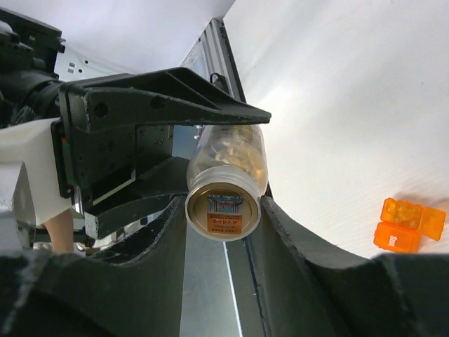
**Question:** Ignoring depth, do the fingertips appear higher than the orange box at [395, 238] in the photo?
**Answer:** Yes.

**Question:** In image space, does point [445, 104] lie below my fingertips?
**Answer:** No.

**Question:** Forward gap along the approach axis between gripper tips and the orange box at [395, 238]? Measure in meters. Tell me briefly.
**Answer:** Something like 0.050 meters.

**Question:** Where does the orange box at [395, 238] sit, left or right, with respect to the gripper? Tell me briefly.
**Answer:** Right, as far as I can tell.

